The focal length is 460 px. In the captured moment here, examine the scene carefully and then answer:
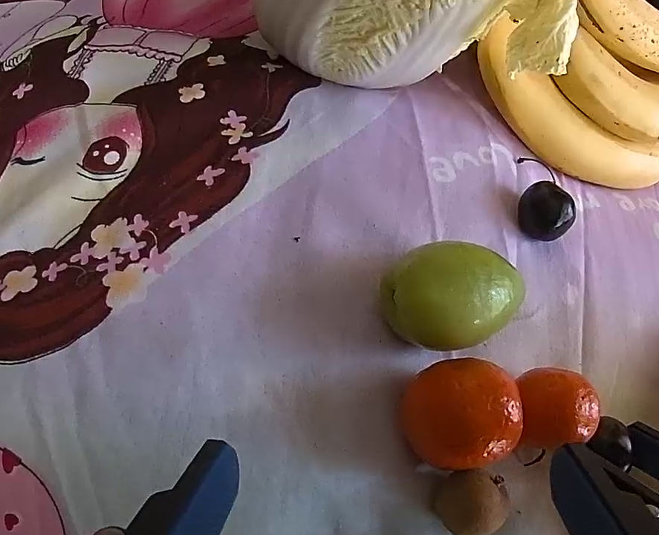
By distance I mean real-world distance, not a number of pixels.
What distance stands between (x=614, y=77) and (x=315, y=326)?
19.5 centimetres

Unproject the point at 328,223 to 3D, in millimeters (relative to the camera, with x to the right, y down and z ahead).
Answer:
(0, -17, 181)

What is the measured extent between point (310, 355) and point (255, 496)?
5.2cm

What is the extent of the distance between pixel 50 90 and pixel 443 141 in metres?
0.20

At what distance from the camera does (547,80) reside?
0.20 meters

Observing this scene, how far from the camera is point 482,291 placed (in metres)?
0.15

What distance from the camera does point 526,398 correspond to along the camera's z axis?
0.14 meters

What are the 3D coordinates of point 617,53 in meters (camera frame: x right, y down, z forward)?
(0.151, -0.125, 0.195)

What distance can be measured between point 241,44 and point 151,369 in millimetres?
177

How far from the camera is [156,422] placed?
0.449 ft

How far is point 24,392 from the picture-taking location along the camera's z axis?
0.13 meters

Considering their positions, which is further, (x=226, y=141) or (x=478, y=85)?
(x=478, y=85)

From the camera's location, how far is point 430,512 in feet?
0.45

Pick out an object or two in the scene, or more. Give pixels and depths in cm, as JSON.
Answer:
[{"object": "longan", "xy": [472, 504], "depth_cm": 12.5}]

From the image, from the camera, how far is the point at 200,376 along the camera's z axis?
146 mm

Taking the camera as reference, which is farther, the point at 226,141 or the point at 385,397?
the point at 226,141

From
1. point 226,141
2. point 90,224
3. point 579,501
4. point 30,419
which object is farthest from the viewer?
point 226,141

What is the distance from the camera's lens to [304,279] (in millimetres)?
169
